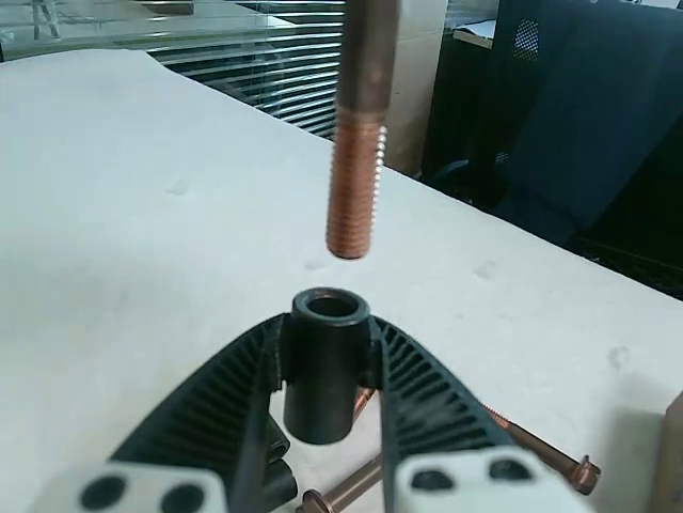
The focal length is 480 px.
**What's the overall length of the black sleeve? Answer in cm.**
4.3

**For my lab report, what is the width of the black sleeve? Answer in cm.**
2.3

